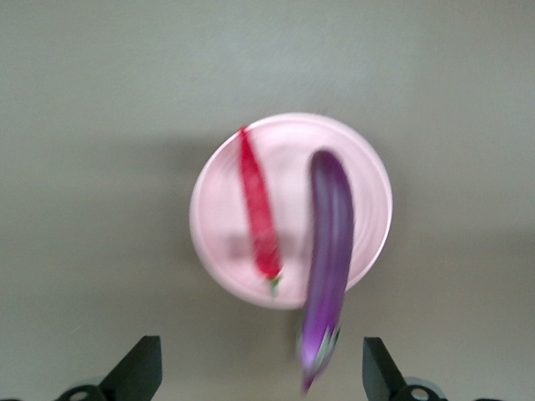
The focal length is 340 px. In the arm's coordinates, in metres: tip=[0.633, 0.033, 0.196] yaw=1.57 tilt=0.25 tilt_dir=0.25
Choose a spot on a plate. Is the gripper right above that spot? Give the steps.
Plate: at (285, 140)
Where the gripper would land: (261, 221)
Error right in the image ≈ 0.026 m
Error up in the image ≈ 0.073 m
Image right, in the arm's axes = (cos(yaw), sin(yaw)) = (cos(1.57), sin(1.57)) = (0.001, 1.000)
Image up, in the arm's axes = (-sin(yaw), cos(yaw)) = (-1.000, 0.001)
Move = error right × image right + error up × image up = 0.026 × (0.001, 1.000) + 0.073 × (-1.000, 0.001) = (-0.073, 0.026) m
Goal = tip + move = (0.633, 0.033) + (-0.073, 0.026) = (0.560, 0.059) m
Distance to move = √((-0.073)² + 0.026²) = 0.077 m
Lined up (within 0.02 m)? 0.077 ≥ 0.02, so no
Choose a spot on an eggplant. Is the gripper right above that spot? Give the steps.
Eggplant: at (333, 211)
Where the gripper would land: (261, 221)
Error right in the image ≈ 0.065 m
Error up in the image ≈ 0.014 m
Image right, in the arm's axes = (cos(yaw), sin(yaw)) = (cos(1.57), sin(1.57)) = (0.001, 1.000)
Image up, in the arm's axes = (-sin(yaw), cos(yaw)) = (-1.000, 0.001)
Move = error right × image right + error up × image up = 0.065 × (0.001, 1.000) + 0.014 × (-1.000, 0.001) = (-0.014, 0.065) m
Goal = tip + move = (0.633, 0.033) + (-0.014, 0.065) = (0.619, 0.098) m
Distance to move = √((-0.014)² + 0.065²) = 0.066 m
Lined up (within 0.02 m)? 0.066 ≥ 0.02, so no
